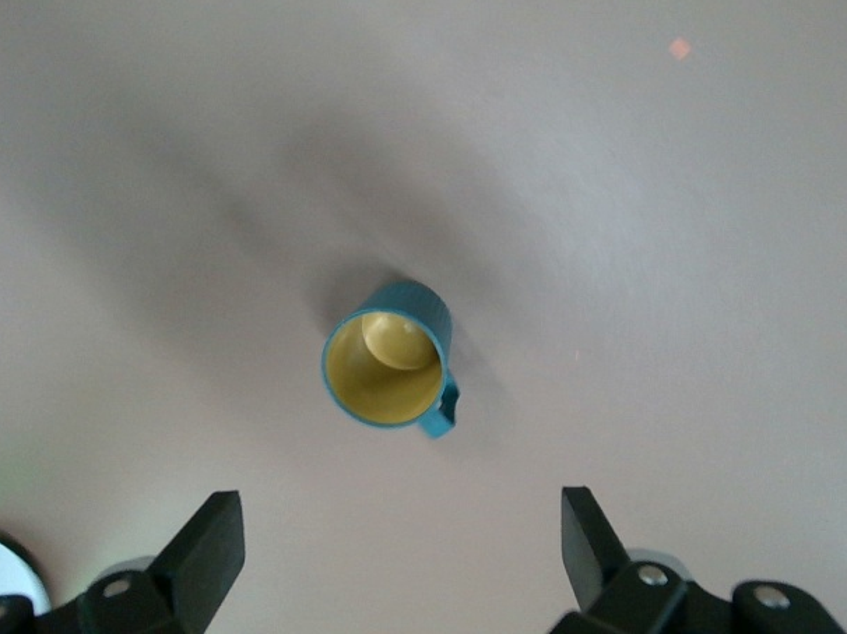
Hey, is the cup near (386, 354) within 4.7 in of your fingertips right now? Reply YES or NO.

NO

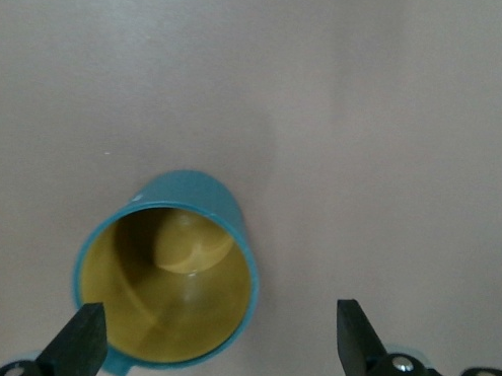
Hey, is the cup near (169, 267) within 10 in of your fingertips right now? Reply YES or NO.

YES

